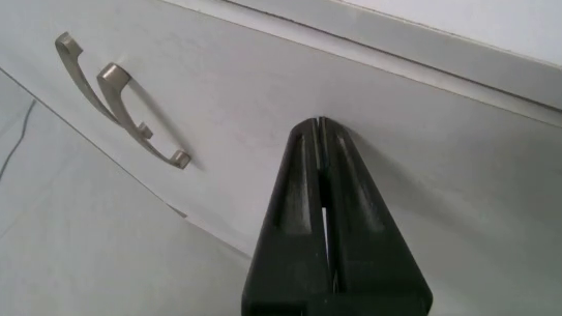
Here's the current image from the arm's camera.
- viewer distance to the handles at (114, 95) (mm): 194
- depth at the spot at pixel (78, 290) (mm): 943
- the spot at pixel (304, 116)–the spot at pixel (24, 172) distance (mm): 1269
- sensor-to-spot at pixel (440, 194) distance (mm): 143
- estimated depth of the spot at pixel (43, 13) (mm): 194
